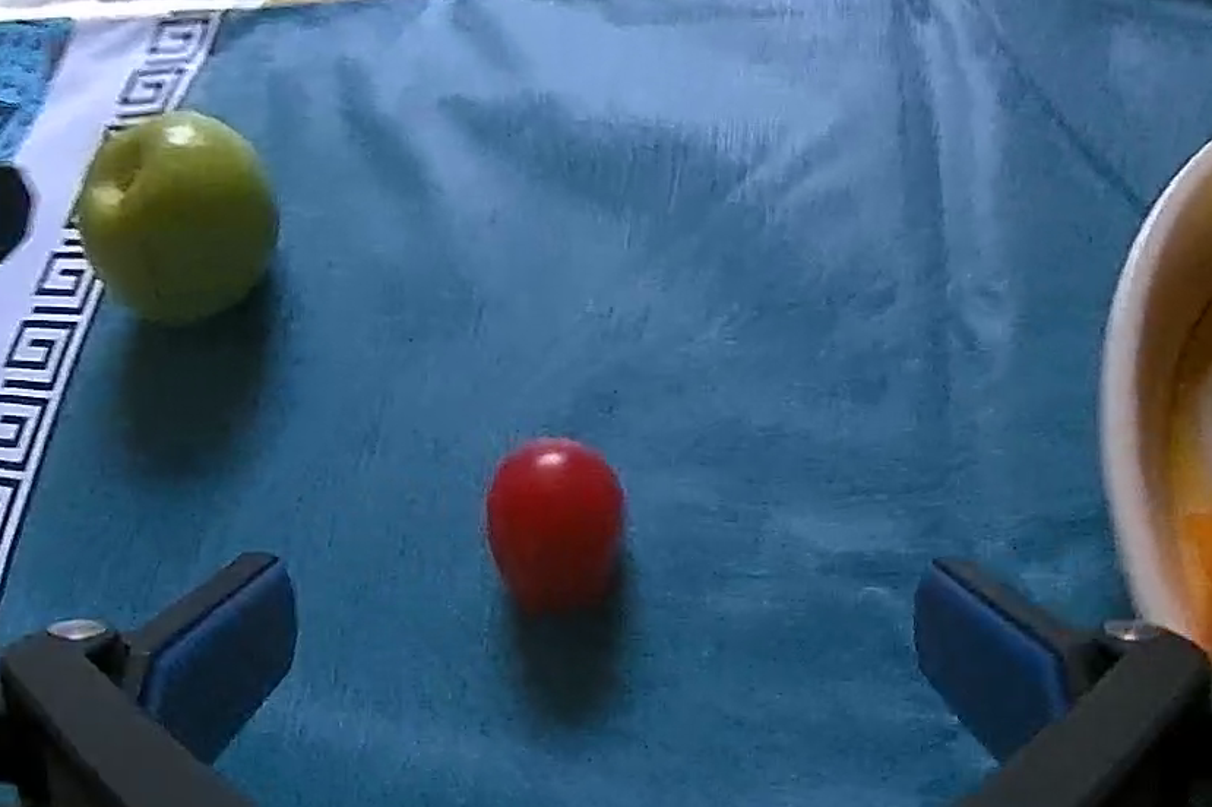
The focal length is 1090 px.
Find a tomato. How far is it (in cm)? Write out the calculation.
Pixel: (556, 522)
Edges: (555, 437), (555, 616)
Size in the image = 616 - 437 = 179 px
True size ≈ 3.6 cm
Distance = focal length * true size / size in the image = 1090 * 3.6 / 179 = 21.9 cm
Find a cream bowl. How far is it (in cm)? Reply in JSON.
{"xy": [1145, 348], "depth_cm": 20.0}
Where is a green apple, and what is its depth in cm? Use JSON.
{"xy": [176, 214], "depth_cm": 25.2}
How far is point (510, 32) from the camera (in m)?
0.324
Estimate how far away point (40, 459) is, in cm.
26.8
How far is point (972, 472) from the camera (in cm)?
22.4
